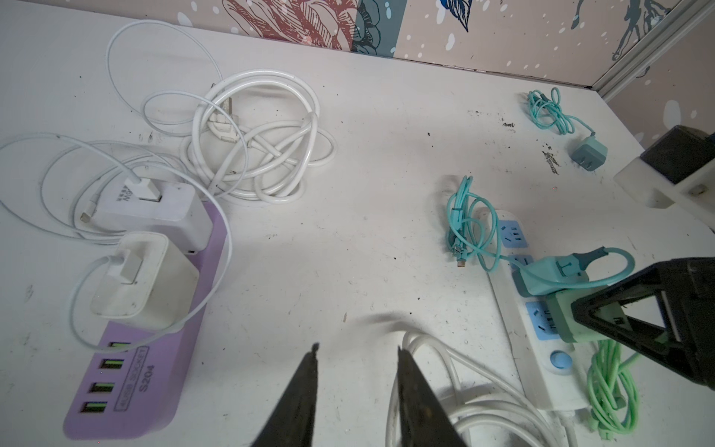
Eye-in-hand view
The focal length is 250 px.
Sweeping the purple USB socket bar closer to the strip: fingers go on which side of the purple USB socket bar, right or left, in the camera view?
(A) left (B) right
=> A
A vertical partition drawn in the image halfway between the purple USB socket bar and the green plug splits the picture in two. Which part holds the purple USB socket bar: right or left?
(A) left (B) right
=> A
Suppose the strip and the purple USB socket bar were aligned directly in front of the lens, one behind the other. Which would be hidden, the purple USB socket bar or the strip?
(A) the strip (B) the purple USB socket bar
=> A
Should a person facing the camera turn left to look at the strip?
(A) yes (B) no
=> A
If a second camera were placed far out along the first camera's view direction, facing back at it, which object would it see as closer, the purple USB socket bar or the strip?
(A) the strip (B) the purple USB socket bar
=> A
